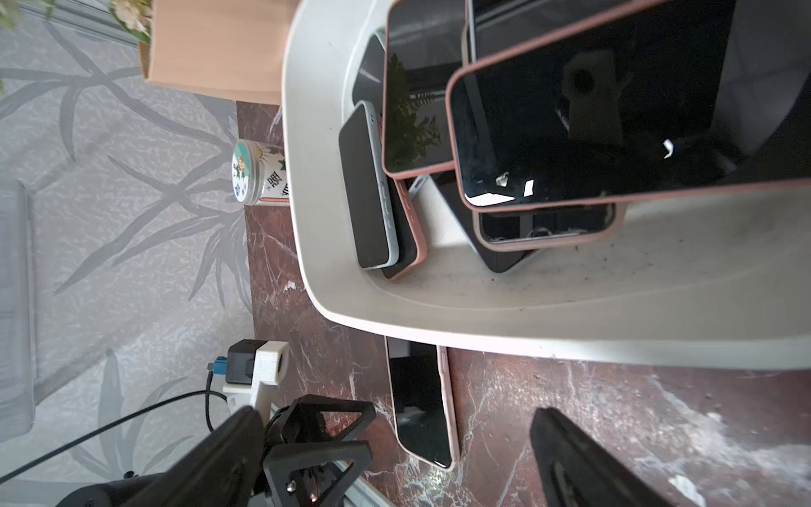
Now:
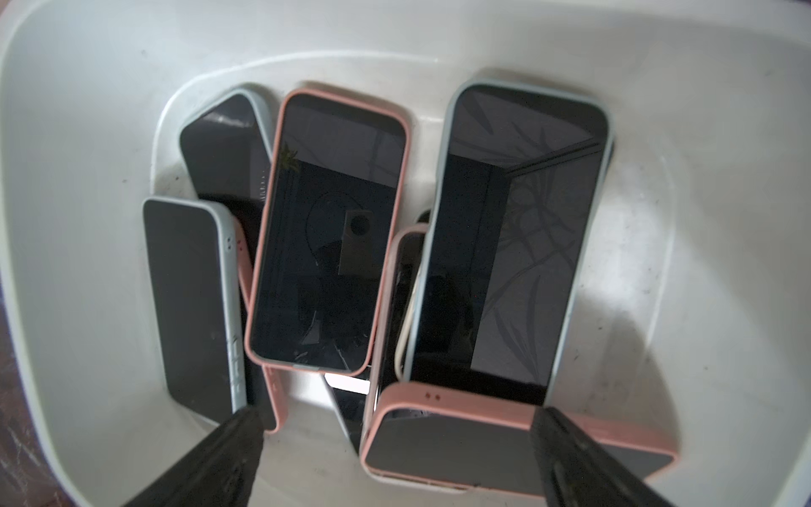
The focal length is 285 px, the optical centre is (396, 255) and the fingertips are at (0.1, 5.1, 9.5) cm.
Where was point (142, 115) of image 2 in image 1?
[335, 87]
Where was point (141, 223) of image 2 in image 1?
[338, 147]
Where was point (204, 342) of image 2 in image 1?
[368, 196]
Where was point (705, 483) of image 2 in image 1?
out of view
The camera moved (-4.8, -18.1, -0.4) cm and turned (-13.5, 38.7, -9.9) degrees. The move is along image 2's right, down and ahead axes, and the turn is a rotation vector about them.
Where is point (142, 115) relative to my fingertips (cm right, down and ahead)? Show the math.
Match in image 1: (335, 87)
Lens distortion: small
Without the rotation = (335, 87) rotated by (13.5, -38.7, 9.9) degrees = (58, -208)
Disparity in y = -208 − 115 = -323 px
Pixels from centre = -208 − 255 = -463 px
Depth = (focal length × move down − pixels from centre × move ahead) / disparity = (285 × (-18.1) − (-463) × (-0.4)) / (-323) = (-5158.5 − 185.2) / (-323) = -5343.7 / (-323) = 16.5 cm
Right of the camera ≈ -14.8 cm
Down from the camera ≈ -7.6 cm
Offset = (right, down, depth) − fingertips = (-14.8, -7.6, 16.5) − (0.1, 5.1, 9.5) = (-14.9, -12.7, 7.0) cm
Between the fingers? no
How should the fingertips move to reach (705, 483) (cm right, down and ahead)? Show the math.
Match in image 1: out of view, so can't triangulate
Depth ≈ 12.7 cm
Right of the camera ≈ 13.8 cm
Down from the camera ≈ 9.5 cm
Offset = (right, down, depth) − fingertips = (13.8, 9.5, 12.7) − (0.1, 5.1, 9.5) = (13.7, 4.4, 3.2) cm
Between the fingers? no
